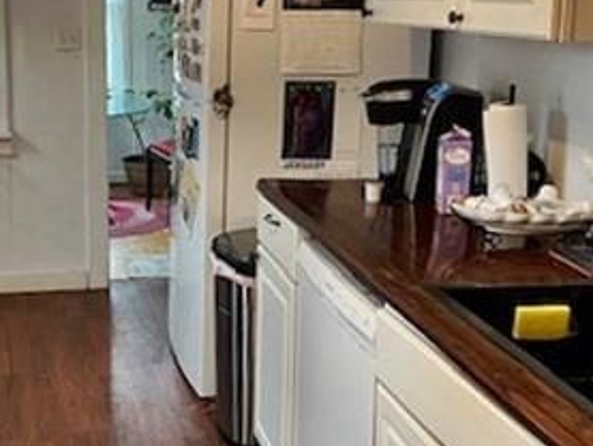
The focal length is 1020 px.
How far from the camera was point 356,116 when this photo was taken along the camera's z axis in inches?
138

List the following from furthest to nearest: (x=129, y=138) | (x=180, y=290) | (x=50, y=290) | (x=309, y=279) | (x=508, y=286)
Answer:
(x=129, y=138) > (x=50, y=290) > (x=180, y=290) > (x=309, y=279) > (x=508, y=286)

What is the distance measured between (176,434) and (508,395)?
2.05 meters

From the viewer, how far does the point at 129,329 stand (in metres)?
4.48

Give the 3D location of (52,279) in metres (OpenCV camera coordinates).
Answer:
(-1.20, 0.28, 4.93)

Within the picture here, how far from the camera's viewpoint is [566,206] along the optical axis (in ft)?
8.15

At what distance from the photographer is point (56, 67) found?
15.5 ft

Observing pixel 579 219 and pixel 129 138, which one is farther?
pixel 129 138

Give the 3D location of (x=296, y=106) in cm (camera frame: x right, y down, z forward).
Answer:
(0, -39, 344)

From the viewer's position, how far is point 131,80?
710cm

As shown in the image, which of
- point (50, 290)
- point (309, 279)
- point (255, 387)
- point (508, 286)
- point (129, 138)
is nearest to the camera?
point (508, 286)

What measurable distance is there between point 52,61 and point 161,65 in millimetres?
2457

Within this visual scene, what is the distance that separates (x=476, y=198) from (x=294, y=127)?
1.00m

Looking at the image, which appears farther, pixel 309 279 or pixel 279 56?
pixel 279 56

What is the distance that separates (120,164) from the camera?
7197mm

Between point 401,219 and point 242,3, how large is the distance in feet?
3.36

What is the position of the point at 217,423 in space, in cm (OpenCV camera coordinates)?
(-27, 68, 349)

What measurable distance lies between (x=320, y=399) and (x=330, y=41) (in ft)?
4.36

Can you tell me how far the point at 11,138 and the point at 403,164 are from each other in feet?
7.94

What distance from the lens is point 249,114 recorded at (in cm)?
340

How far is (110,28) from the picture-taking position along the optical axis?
23.0 ft

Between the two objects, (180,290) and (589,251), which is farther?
(180,290)

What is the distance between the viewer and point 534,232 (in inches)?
96.0
